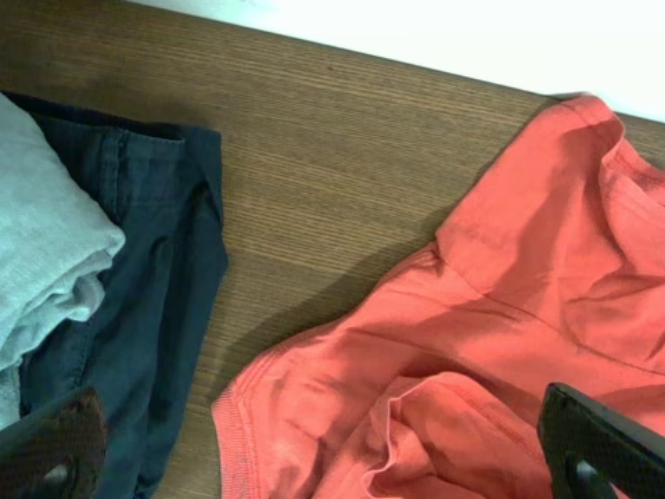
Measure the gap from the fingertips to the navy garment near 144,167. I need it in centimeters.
About 18.9 centimeters
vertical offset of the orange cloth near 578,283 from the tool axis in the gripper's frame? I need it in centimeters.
Down 7.2 centimeters
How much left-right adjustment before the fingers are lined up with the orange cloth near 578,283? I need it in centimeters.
Right 16.2 centimeters
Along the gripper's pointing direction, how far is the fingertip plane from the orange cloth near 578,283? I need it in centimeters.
About 17.8 centimeters
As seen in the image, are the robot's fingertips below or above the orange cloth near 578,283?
Below
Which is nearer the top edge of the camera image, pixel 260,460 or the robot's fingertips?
The robot's fingertips
